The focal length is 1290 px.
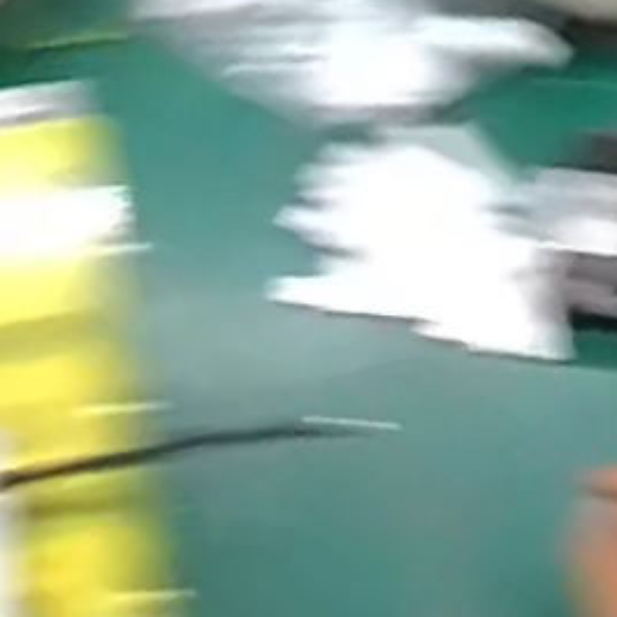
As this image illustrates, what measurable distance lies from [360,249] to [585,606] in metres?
0.213

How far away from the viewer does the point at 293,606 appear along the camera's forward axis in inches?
20.09

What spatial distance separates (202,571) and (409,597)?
83 millimetres

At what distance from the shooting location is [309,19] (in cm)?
70.4

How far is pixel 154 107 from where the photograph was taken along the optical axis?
28.47 inches

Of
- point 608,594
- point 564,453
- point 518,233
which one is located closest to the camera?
point 608,594

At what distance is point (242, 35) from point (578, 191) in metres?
0.206

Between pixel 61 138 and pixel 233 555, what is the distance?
0.585ft

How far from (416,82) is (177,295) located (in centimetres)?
17.3

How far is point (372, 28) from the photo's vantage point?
0.689 m

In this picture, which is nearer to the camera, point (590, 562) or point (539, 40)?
point (590, 562)

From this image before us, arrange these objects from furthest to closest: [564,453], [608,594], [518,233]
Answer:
[518,233]
[564,453]
[608,594]

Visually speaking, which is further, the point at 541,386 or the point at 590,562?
the point at 541,386

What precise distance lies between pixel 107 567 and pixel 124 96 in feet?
1.266

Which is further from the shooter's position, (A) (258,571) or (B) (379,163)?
(B) (379,163)

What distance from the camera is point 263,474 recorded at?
521 mm

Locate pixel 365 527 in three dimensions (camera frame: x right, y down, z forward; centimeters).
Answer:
(2.3, 8.7, 51.3)

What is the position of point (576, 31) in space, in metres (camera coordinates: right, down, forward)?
(0.140, -0.145, 0.678)

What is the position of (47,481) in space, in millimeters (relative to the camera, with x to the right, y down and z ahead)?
(-81, 54, 399)

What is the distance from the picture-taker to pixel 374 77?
2.242ft

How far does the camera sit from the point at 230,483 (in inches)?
20.53

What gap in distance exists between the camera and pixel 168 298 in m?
0.631

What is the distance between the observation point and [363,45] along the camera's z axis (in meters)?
0.687
